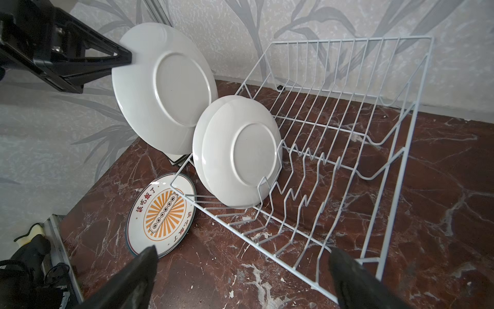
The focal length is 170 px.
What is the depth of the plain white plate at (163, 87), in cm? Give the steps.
True size: about 16.8 cm
Edge pixels: (137, 134), (184, 35)
Apparent size = sqrt((184 - 137)^2 + (134 - 35)^2) = 110 px
Depth = focal length * true size / apparent size = 170 * 16.8 / 110 = 26.0 cm
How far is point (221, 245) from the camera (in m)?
0.361
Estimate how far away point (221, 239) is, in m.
0.367
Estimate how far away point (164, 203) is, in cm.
45.6
